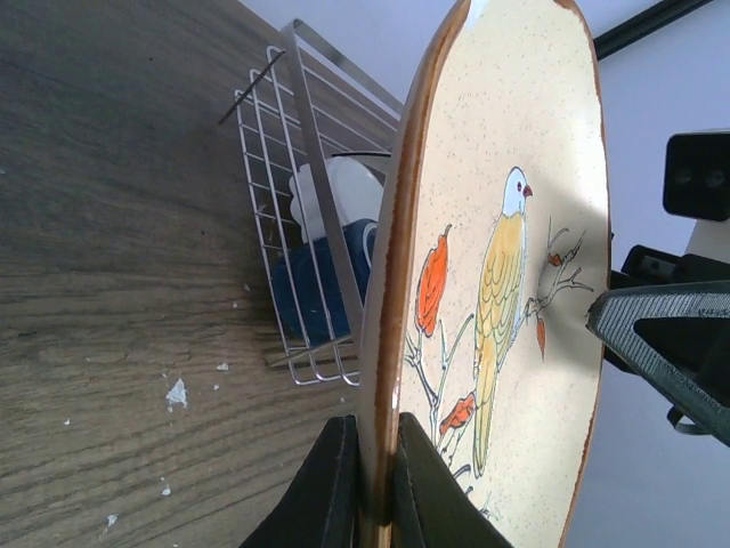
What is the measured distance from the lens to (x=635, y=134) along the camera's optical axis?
757mm

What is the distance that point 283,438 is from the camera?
356 millimetres

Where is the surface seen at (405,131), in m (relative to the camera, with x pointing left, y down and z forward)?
(-0.007, -0.028, 0.085)

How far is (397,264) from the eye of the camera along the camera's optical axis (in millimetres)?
78

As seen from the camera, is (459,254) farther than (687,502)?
No

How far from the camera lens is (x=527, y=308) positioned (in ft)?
0.538

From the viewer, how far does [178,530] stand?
10.37 inches

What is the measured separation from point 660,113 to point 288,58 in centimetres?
67.9

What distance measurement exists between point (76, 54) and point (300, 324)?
25.3 centimetres

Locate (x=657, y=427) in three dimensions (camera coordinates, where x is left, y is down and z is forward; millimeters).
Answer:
(-461, 240, 708)

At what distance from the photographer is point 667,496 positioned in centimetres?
69.5

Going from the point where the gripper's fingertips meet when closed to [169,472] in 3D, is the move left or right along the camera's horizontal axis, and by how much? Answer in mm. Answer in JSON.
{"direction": "left", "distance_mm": 123}

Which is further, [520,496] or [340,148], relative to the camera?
[340,148]

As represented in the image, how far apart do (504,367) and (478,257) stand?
4.4 centimetres

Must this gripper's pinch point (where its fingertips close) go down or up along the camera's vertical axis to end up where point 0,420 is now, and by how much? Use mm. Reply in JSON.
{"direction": "down", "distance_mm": 34}

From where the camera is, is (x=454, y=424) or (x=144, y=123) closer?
(x=454, y=424)

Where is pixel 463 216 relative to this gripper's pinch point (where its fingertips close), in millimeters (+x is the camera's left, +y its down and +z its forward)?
(-25, -52, 28)

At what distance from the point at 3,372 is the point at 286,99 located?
1.387 feet

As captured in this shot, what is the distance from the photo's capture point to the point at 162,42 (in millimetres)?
396

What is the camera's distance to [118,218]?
0.985ft

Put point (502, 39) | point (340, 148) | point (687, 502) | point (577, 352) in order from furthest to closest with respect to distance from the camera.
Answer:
1. point (687, 502)
2. point (340, 148)
3. point (577, 352)
4. point (502, 39)

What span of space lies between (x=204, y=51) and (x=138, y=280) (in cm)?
26.9

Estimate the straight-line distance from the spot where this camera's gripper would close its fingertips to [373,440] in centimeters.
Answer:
2.4

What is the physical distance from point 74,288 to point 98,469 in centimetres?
10.4

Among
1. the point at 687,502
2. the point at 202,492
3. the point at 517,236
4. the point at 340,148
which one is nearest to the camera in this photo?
the point at 517,236

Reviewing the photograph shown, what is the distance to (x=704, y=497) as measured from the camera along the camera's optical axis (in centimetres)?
67.3

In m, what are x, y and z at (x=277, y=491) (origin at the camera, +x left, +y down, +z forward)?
(0.069, 0.160, 0.333)
